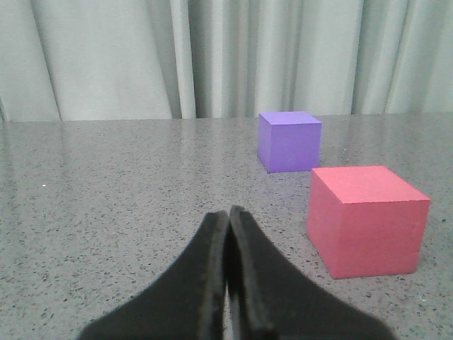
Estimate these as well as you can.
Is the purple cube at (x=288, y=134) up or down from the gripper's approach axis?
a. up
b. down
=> b. down
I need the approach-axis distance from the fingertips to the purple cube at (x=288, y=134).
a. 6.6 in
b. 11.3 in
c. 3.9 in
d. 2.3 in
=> b. 11.3 in
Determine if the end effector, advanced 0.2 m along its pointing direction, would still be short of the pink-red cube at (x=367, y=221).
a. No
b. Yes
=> a. No
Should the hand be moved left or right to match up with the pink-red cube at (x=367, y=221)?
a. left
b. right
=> b. right
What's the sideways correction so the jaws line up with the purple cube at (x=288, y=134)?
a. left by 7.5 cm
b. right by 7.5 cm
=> b. right by 7.5 cm
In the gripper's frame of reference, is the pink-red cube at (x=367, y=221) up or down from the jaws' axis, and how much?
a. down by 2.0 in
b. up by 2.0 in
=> a. down by 2.0 in
